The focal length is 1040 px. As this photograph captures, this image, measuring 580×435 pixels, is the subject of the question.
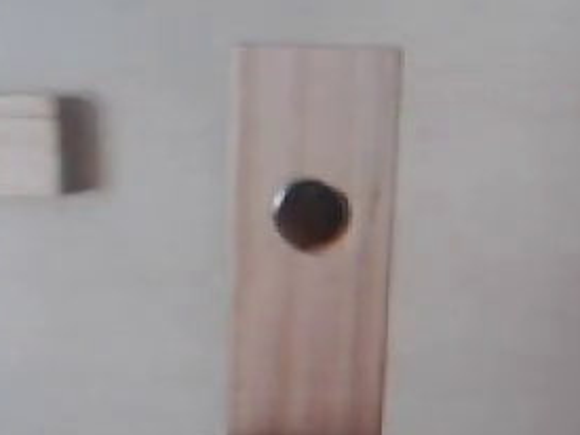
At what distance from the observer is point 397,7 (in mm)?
174

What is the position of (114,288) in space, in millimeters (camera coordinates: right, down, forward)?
(-31, 13, 184)

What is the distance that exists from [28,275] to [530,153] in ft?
0.296

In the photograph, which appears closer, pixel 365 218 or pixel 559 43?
pixel 365 218

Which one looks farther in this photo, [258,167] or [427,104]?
[427,104]

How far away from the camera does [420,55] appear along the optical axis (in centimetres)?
17.4

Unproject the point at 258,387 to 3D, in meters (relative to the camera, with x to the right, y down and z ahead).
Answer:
(-0.003, 0.017, 0.104)

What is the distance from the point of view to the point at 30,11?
183mm

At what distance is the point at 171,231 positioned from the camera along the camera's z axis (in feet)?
0.598

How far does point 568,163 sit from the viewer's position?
0.561ft

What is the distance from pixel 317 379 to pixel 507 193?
3.14 inches

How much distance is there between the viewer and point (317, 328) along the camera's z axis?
0.338 ft

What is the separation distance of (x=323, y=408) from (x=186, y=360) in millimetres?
83

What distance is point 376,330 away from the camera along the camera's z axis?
0.337 feet

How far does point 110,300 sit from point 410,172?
5.7cm

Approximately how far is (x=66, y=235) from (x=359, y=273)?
95mm

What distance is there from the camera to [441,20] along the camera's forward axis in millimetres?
173

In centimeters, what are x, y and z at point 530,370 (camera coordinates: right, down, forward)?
(4.1, 2.6, 17.5)

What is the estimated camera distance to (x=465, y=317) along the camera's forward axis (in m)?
0.176

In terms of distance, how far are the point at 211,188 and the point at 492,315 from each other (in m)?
0.053

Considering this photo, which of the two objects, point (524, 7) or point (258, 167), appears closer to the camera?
point (258, 167)
